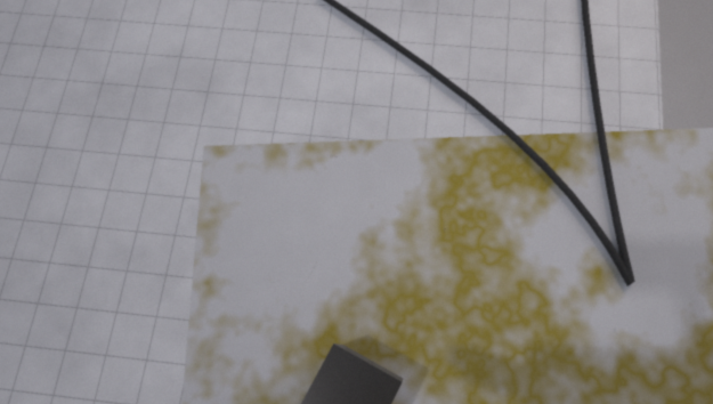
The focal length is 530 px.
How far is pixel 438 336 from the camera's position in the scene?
1.058ft

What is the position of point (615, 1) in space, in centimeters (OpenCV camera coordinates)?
(18.8, -14.6, 37.3)

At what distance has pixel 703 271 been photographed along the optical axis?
12.46 inches

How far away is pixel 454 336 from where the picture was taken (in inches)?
12.66

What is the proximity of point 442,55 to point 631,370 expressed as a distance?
0.237m

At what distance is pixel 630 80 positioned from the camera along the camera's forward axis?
0.355 meters

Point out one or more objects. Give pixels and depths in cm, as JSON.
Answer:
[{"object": "block", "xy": [349, 400], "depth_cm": 27.9}]

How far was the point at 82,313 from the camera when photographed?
0.349 m

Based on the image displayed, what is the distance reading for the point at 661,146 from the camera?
0.340 metres

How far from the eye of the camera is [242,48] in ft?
1.283

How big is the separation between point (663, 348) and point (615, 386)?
37 millimetres

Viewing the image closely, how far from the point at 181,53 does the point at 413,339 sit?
0.260m

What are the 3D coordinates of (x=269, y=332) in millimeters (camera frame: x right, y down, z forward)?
(-53, 80, 334)

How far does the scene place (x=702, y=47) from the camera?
3.763 ft
